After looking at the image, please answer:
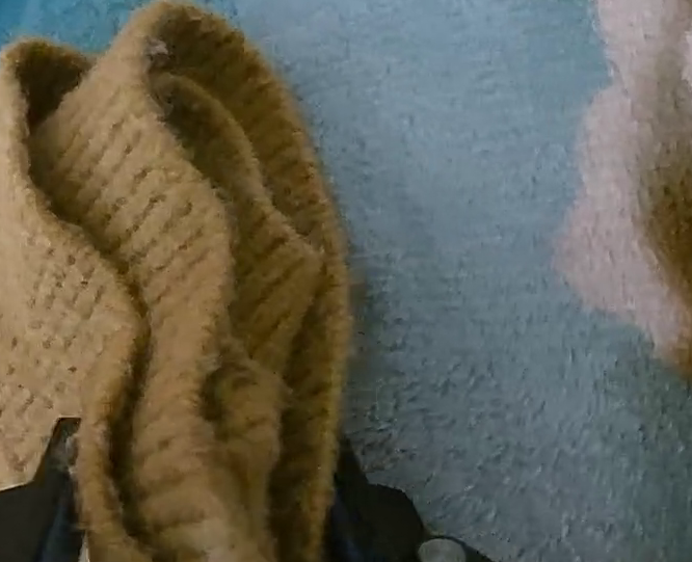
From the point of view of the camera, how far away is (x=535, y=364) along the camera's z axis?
10.5cm

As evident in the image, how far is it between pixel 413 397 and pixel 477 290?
0.024 m

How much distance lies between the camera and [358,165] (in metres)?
0.125

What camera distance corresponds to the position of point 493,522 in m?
0.110

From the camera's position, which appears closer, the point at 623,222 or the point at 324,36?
the point at 623,222

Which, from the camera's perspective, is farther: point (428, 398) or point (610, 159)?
point (428, 398)

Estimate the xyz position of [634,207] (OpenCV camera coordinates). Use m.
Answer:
(0.046, -0.011, 0.092)

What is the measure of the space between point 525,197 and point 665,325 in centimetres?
3.2

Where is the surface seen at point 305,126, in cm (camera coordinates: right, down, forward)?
(-0.7, -3.1, 12.5)

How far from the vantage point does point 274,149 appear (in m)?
0.122

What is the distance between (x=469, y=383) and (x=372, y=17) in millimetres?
72

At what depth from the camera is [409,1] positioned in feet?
0.377

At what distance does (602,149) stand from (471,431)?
5.4cm

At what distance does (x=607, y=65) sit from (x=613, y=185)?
1.9 centimetres

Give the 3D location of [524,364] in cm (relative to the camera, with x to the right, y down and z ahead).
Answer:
(3.1, 1.4, 10.6)

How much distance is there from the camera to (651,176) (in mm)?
90

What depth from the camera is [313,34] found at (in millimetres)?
130

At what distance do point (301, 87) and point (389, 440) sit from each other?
0.248 ft

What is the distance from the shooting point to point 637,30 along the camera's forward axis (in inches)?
3.49

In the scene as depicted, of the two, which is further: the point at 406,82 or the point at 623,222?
the point at 406,82

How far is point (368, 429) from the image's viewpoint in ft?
0.416
